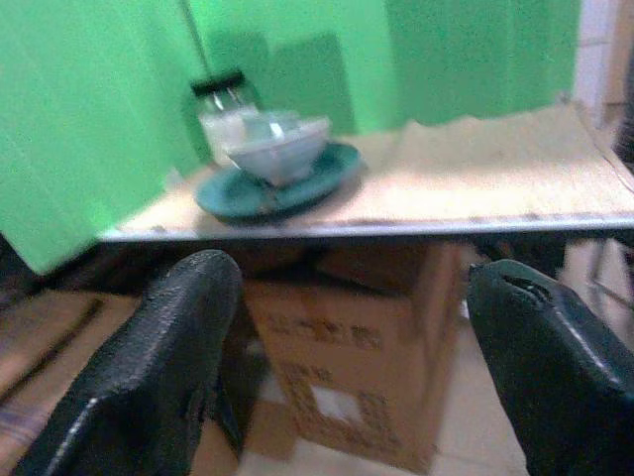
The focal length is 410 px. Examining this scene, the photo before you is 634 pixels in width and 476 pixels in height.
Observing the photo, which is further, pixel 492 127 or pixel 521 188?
pixel 492 127

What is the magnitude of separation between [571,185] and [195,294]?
0.417 metres

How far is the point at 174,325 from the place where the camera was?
0.067m

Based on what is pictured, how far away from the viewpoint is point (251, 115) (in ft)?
2.253

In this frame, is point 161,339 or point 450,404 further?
point 450,404

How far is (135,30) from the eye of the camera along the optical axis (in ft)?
2.023

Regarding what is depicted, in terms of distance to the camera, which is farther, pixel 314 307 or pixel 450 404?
pixel 450 404

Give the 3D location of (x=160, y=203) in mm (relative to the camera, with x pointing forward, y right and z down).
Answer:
(626, -249, -55)

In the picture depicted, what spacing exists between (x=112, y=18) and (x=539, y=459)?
71.9cm

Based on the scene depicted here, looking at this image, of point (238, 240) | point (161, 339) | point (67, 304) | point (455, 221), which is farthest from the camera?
point (67, 304)

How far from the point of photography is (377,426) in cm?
79.9

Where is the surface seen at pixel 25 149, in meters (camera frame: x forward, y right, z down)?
(0.498, -0.368, -0.112)

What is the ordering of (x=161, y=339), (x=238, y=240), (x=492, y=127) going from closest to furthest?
(x=161, y=339) < (x=238, y=240) < (x=492, y=127)

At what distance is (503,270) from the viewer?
3.46 inches

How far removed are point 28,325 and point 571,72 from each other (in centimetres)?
101.0

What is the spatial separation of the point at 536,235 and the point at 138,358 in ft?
1.166

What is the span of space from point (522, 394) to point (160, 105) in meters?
0.700

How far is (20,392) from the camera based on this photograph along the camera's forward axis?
622 mm

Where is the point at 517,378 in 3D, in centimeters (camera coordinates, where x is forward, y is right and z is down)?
(7.8, 3.8, 2.7)

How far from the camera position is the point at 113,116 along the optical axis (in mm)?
591

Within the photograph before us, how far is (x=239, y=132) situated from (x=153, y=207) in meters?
0.189

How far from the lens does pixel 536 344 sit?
0.237 feet

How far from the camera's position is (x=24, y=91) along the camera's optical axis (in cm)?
49.5
